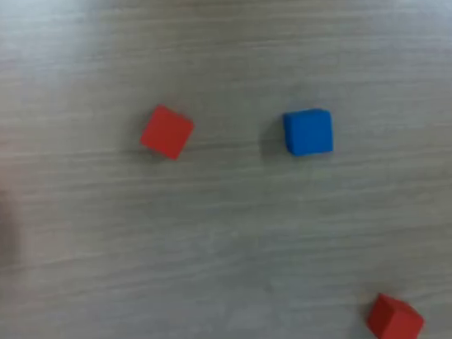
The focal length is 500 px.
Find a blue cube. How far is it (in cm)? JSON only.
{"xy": [309, 132], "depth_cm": 31.6}
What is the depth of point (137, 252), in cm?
35.1
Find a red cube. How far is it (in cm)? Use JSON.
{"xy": [167, 132], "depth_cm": 30.9}
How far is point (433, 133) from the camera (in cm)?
35.1
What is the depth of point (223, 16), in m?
0.321
